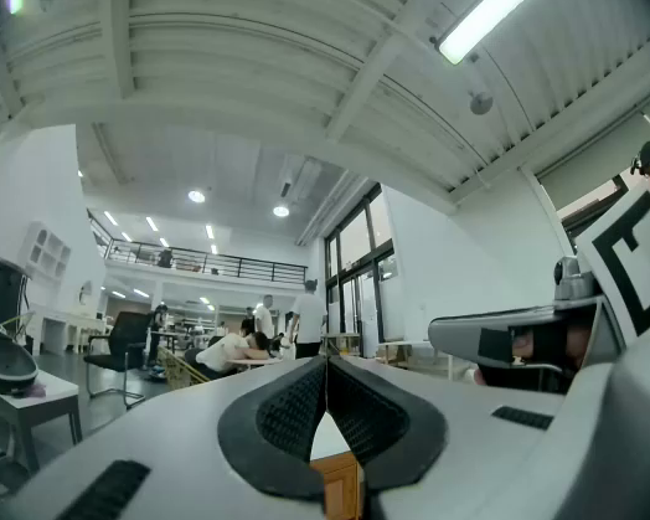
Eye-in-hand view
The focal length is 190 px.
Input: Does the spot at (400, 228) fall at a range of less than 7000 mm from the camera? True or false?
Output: true
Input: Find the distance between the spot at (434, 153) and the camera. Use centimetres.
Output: That's 168.4 cm.
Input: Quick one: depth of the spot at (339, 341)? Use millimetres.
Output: 2695 mm, roughly.
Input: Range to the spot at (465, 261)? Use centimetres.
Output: Looks like 204.3 cm.
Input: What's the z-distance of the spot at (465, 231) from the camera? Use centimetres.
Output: 207.9 cm.
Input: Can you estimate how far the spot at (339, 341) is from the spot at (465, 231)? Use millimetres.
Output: It's about 2364 mm.
